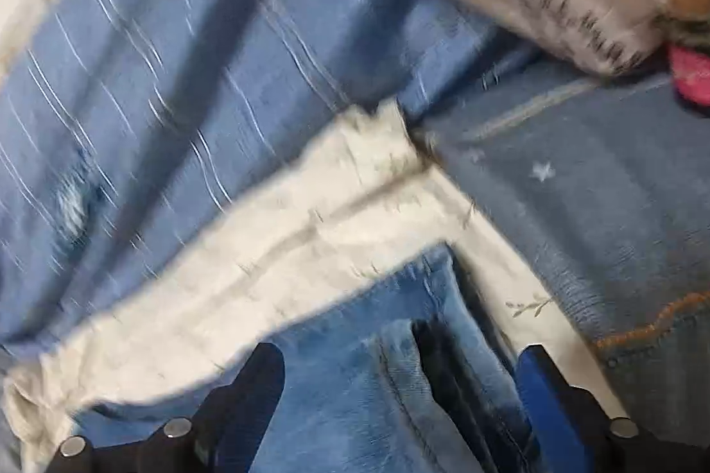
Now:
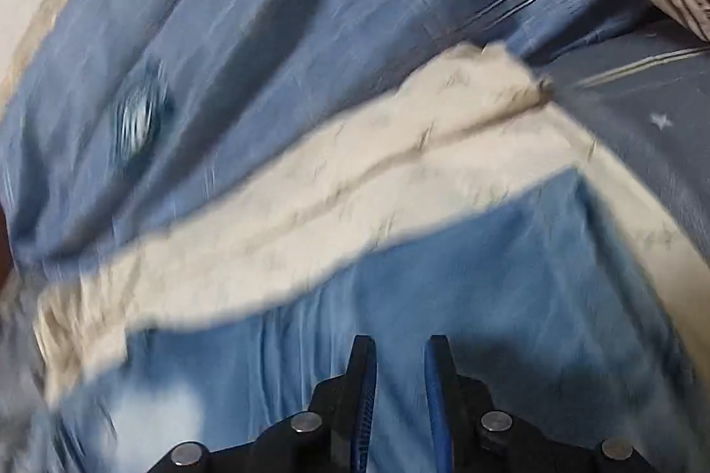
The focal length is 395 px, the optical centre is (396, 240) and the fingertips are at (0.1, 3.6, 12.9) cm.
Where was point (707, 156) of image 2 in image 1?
[588, 206]
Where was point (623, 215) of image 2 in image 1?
[493, 282]
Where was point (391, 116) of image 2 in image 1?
[288, 195]
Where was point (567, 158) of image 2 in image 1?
[437, 231]
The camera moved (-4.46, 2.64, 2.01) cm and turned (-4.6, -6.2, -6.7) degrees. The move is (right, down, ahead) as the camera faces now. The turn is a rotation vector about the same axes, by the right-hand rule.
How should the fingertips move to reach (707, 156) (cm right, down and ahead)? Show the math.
In image 1: (588, 206)
Lens distortion: too large to triangulate
Depth by eye ~ 16.6 cm
Right of the camera ~ 17.4 cm
Down from the camera ~ -4.7 cm
From the fingertips = (right, down, depth) - fingertips = (17.4, -4.7, 16.6) - (0.1, 3.6, 12.9) = (17.3, -8.3, 3.7) cm
Between the fingers? no
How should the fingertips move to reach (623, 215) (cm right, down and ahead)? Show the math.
In image 1: (493, 282)
Lens distortion: too large to triangulate
Depth by eye ~ 17.4 cm
Right of the camera ~ 11.4 cm
Down from the camera ~ -1.3 cm
From the fingertips = (right, down, depth) - fingertips = (11.4, -1.3, 17.4) - (0.1, 3.6, 12.9) = (11.3, -4.9, 4.5) cm
Between the fingers? no
